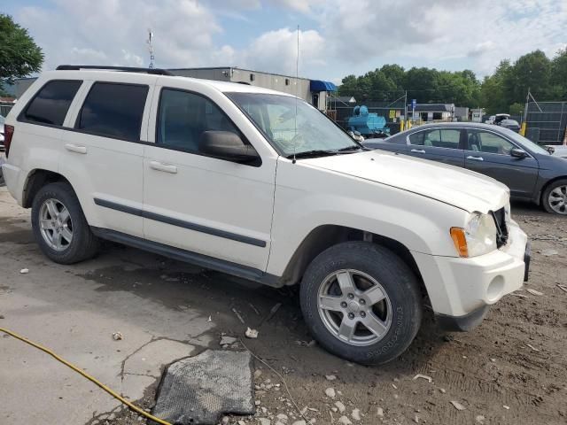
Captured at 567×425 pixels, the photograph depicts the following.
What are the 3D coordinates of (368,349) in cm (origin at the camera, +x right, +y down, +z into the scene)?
(56, 90, 311)

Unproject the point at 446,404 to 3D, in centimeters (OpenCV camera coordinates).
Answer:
(98, 115, 282)

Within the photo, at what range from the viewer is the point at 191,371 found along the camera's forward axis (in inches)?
117

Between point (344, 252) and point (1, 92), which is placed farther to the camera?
point (1, 92)

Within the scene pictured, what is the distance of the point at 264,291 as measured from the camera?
4324 millimetres

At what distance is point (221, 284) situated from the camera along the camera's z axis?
4.45m

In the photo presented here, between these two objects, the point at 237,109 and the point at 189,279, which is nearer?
the point at 237,109

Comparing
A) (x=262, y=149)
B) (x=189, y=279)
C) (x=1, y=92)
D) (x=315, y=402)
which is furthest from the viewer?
(x=1, y=92)

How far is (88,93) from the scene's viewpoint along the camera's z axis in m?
4.41

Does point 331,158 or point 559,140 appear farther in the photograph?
point 559,140

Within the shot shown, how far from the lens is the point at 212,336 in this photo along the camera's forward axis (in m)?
3.46

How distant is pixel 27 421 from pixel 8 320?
4.37 ft

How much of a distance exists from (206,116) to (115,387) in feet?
6.80

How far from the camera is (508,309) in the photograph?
412 cm

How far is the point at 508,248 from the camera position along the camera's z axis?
3.23m

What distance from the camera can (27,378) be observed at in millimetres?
2811

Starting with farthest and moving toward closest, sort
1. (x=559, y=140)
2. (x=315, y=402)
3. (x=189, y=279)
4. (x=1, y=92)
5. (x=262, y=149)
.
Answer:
(x=1, y=92) → (x=559, y=140) → (x=189, y=279) → (x=262, y=149) → (x=315, y=402)

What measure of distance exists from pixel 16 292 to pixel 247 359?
2.27m

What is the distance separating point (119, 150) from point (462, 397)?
3232 millimetres

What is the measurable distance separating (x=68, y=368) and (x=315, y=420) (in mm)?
1561

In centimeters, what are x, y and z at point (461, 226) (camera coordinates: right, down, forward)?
(105, 8, 279)

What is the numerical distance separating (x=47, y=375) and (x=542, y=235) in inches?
254

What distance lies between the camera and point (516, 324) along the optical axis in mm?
3842
